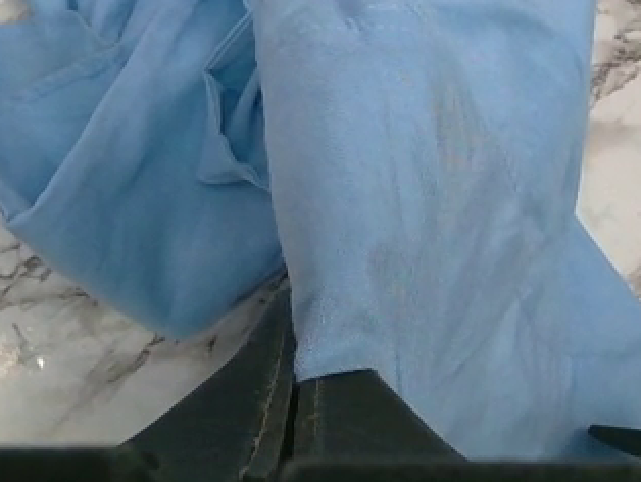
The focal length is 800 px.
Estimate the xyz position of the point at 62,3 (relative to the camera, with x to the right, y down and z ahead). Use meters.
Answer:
(-0.119, -0.109, 0.366)

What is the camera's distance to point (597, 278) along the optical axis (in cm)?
41.3

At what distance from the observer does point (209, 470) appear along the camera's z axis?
72 mm

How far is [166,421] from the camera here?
0.291 ft

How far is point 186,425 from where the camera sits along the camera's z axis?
0.087 metres

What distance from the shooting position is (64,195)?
0.308 meters

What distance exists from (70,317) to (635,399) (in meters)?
0.280

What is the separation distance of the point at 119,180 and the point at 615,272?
0.852ft

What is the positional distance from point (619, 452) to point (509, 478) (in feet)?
1.179

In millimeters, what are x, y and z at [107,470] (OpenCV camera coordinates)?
(-10, 11, 37)

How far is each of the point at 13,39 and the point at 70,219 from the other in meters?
0.096

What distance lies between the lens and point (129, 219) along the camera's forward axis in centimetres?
32.5

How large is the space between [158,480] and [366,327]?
0.253ft

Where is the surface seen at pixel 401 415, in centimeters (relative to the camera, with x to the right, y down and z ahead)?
(0.9, 1.9, 8.9)

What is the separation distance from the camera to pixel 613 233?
460 millimetres

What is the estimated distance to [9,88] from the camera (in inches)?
13.48

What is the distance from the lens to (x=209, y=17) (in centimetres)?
35.0

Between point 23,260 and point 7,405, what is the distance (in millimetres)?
62
